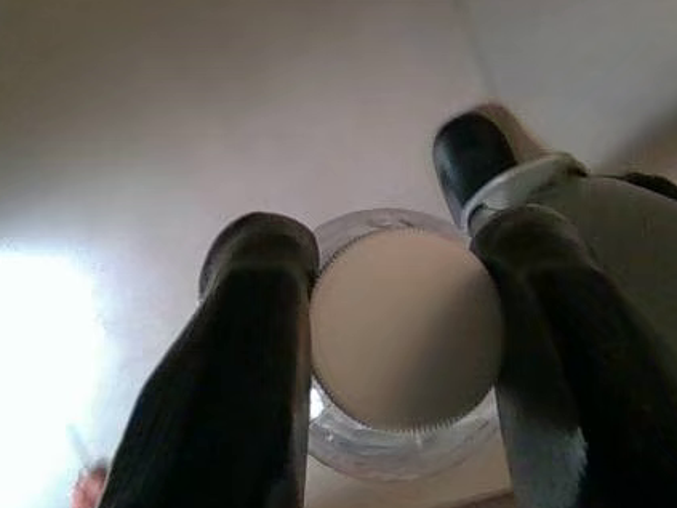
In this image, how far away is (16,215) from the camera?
2.300ft

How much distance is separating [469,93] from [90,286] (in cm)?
44.8

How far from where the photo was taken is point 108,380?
0.751 meters

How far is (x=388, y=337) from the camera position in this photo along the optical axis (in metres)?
0.086

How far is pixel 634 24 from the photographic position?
52.7 centimetres

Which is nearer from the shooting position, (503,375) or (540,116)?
(503,375)

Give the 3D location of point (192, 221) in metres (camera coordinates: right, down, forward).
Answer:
(-0.148, -0.033, 0.661)

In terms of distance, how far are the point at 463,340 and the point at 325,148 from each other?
539 mm

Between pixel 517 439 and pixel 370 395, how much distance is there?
0.063ft

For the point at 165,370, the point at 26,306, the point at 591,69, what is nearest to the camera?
the point at 165,370

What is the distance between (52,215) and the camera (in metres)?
0.692

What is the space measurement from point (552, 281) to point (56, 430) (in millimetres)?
829

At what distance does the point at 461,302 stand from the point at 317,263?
22 mm

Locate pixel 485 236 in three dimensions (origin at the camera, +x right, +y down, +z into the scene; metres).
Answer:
(0.021, -0.003, 0.094)

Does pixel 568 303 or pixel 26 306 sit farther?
pixel 26 306

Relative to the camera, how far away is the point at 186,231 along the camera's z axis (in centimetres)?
66.7

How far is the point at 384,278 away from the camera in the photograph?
0.088 meters

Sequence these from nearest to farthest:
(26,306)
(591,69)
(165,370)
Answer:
(165,370), (591,69), (26,306)

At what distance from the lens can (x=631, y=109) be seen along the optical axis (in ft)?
1.807

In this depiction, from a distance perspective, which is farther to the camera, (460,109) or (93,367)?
(93,367)

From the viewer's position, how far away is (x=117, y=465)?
0.215 feet

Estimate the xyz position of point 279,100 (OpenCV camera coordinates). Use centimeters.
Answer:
(-5.6, -14.4, 60.3)

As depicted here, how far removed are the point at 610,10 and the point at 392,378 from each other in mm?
540
